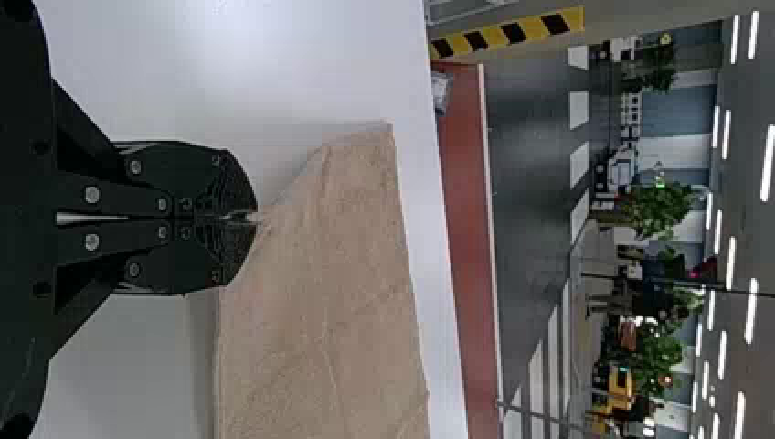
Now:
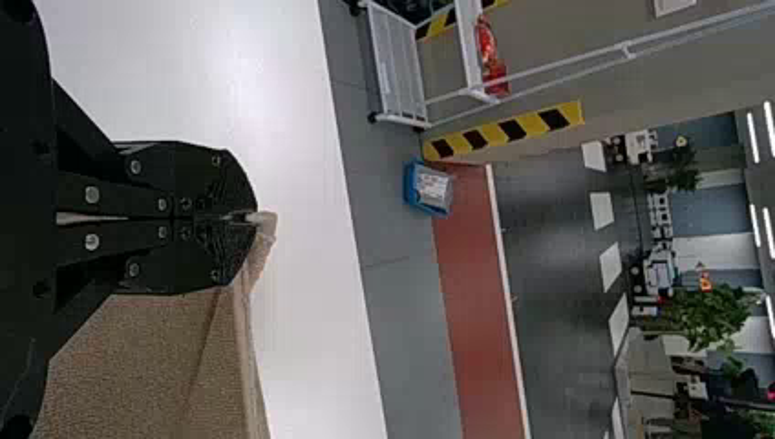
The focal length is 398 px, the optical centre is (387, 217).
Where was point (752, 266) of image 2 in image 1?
[703, 165]
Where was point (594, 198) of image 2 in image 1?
[574, 97]
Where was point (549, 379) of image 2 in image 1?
[516, 263]
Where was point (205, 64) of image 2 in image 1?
[366, 30]
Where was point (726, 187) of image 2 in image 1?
[698, 88]
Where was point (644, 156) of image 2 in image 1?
[627, 53]
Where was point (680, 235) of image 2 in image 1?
[646, 134]
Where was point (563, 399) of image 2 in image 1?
[526, 279]
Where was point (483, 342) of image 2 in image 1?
[466, 232]
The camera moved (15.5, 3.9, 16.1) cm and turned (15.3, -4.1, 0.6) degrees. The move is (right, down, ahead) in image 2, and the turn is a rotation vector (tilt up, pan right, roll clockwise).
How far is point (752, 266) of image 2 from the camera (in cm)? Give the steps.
Same point in image 1: (703, 165)
Lens distortion: small
Without the rotation = (703, 165) rotated by (-15.3, 4.1, -0.6) degrees = (752, 268)
Parallax in y = 268 − 266 = 2 px, too small to triangulate
Depth ≈ 1045.8 cm
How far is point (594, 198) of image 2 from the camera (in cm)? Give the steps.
Same point in image 1: (574, 97)
Lens distortion: small
Without the rotation = (574, 97) rotated by (-15.3, 4.1, -0.6) degrees = (600, 202)
Parallax in x = 600 − 594 = 6 px, too small to triangulate
Depth ≈ 602.3 cm
